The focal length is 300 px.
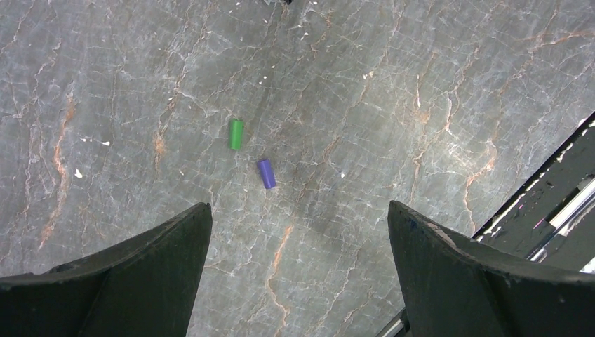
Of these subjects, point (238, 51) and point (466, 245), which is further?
point (238, 51)

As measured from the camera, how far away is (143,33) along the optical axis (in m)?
0.308

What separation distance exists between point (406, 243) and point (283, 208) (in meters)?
0.226

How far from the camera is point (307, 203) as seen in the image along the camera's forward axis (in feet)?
1.100

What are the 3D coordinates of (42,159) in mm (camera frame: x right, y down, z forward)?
(-282, -11, 326)

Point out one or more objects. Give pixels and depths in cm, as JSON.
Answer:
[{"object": "purple pen cap", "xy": [266, 173], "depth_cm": 32.0}, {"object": "green pen cap", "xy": [236, 133], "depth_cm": 31.4}]

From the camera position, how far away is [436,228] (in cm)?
10.4

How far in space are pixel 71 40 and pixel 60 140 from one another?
104 millimetres

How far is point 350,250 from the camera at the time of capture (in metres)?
0.344

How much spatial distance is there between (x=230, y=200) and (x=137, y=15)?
0.212 m

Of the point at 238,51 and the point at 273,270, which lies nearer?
the point at 238,51

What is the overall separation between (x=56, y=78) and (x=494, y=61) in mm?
459

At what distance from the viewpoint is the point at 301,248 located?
0.343m

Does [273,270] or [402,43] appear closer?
[402,43]

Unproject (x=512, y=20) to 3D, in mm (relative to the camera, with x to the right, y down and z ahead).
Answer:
(217, -154, 309)

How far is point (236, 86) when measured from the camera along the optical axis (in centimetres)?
31.7

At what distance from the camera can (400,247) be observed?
0.417 ft

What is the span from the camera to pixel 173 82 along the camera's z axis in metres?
0.316
